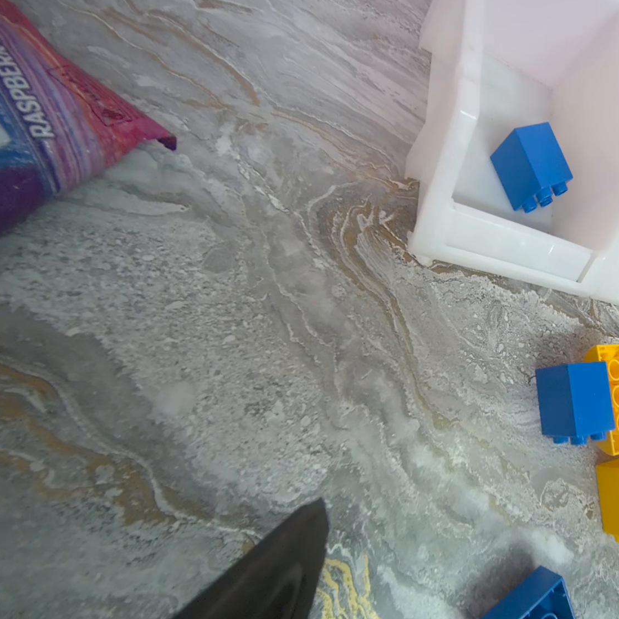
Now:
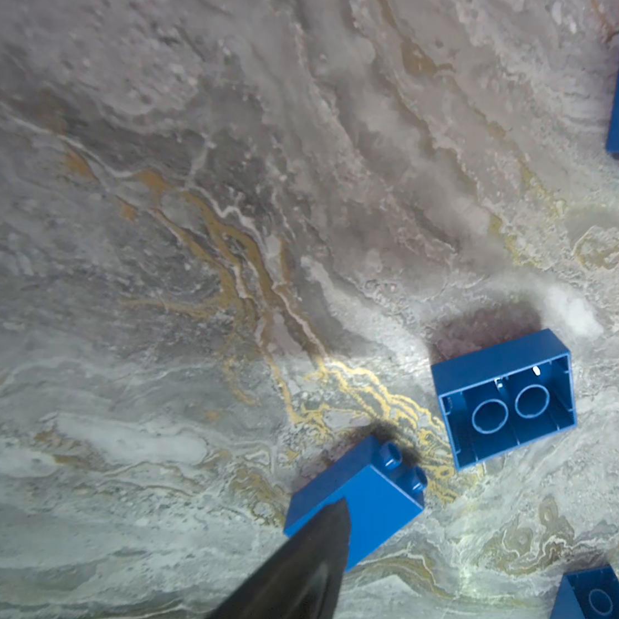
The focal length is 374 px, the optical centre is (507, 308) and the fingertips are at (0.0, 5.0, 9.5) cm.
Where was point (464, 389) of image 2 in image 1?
out of view
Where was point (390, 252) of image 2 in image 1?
[433, 543]
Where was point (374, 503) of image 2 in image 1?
out of view
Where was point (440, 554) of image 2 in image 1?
out of view
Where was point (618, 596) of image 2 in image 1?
out of view
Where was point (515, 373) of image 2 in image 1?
[529, 612]
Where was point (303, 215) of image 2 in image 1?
[380, 535]
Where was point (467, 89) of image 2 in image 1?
[466, 427]
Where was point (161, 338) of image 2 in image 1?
out of view
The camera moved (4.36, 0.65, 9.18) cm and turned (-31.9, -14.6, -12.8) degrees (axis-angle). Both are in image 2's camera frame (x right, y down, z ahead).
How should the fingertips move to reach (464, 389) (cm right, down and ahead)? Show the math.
Match in image 1: out of view, so can't triangulate
Estimated depth ~ 12.3 cm
Right of the camera ~ -1.4 cm
Down from the camera ~ 2.5 cm
From the fingertips = (right, down, depth) - fingertips = (-1.4, 2.5, 12.3) - (0.0, 5.0, 9.5) = (-1.4, -2.5, 2.8) cm
Between the fingers? no
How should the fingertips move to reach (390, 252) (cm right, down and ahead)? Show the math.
Match in image 1: (433, 543)
Lens distortion: small
Corrected for the turn = (433, 543) rotated by (31.9, 14.6, 12.8) degrees = (514, 300)
Shift in x = 514 - 390 = 124 px
Pixels from centre = 514 - 507 = 7 px
Depth = (focal length * move right - pixels from centre * move ahead) / shift = (374 * 4.36 - 7 * 9.18) / 124 = (1630.64 - 64.26) / 124 = 1566.38 / 124 = 12.6 cm
Right of the camera = (x - centre x) * depth / focal length = (390 - 507) * 12.6 / 374 = -3.9 cm
Down from the camera = (y - centre y) * depth / focal length = (252 - 308) * 12.6 / 374 = -1.9 cm
From the fingertips = (right, down, depth) - fingertips = (-3.9, -1.9, 12.6) - (0.0, 5.0, 9.5) = (-3.9, -6.9, 3.1) cm
Between the fingers? no
